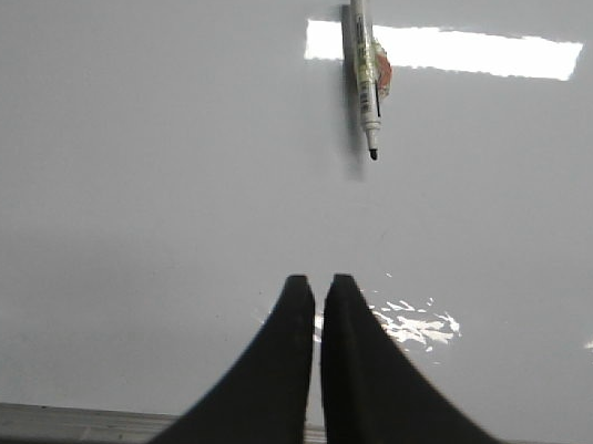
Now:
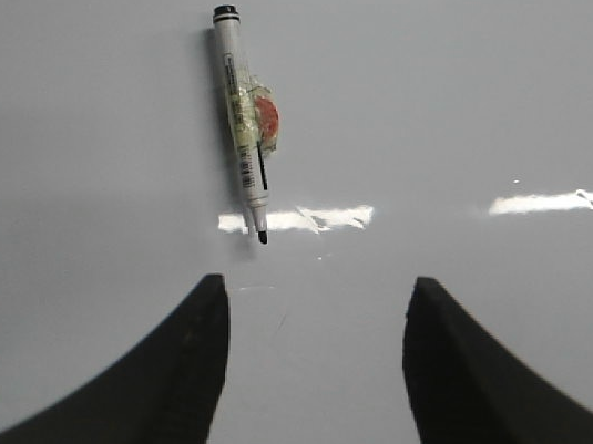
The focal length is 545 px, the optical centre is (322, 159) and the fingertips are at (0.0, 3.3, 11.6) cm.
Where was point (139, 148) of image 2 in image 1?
[282, 82]
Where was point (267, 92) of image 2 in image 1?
[385, 53]
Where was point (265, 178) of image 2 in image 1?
[379, 110]
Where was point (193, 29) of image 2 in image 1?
[332, 2]
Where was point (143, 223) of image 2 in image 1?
[279, 136]
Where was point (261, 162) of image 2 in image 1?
[377, 97]
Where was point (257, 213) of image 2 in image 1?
[371, 134]
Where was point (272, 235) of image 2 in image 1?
[380, 155]
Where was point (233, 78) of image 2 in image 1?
[361, 31]
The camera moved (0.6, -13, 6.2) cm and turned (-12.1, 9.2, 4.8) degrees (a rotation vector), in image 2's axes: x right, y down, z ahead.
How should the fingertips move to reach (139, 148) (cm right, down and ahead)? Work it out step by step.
Match in image 1: (282, 82)
Lens distortion: small
Corrected for the turn = (282, 82) rotated by (12.1, -9.2, -4.8) degrees = (175, -37)
Shift in y = -37 - 148 = -185 px
Pixels from centre = -37 - 159 = -196 px
Depth = (focal length · move down - pixels from centre · move ahead) / shift = (545 · (-13) - (-196) · 6.2) / (-185) = (-7085 - (-1215.2)) / (-185) = -5869.8 / (-185) = 31.7 cm
Right of the camera = (x - centre x) · depth / focal length = (139 - 322) · 31.7 / 545 = -10.6 cm
Down from the camera = (y - centre y) · depth / focal length = (148 - 159) · 31.7 / 545 = -0.6 cm
Offset = (right, down, depth) - fingertips = (-10.6, -0.6, 31.7) - (0.0, 3.3, 11.6) = (-10.6, -3.9, 20.1) cm
Between the fingers? no
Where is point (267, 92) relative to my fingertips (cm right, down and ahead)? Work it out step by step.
Match in image 1: (385, 53)
Lens distortion: small
Corrected for the turn = (385, 53) rotated by (12.1, -9.2, -4.8) degrees = (284, -74)
Shift in y = -74 - 92 = -166 px
Pixels from centre = -74 - 159 = -233 px
Depth = (focal length · move down - pixels from centre · move ahead) / shift = (545 · (-13) - (-233) · 6.2) / (-166) = (-7085 - (-1444.6)) / (-166) = -5640.4 / (-166) = 34.0 cm
Right of the camera = (x - centre x) · depth / focal length = (267 - 322) · 34.0 / 545 = -3.4 cm
Down from the camera = (y - centre y) · depth / focal length = (92 - 159) · 34.0 / 545 = -4.2 cm
Offset = (right, down, depth) - fingertips = (-3.4, -4.2, 34.0) - (0.0, 3.3, 11.6) = (-3.4, -7.5, 22.4) cm
Between the fingers? no
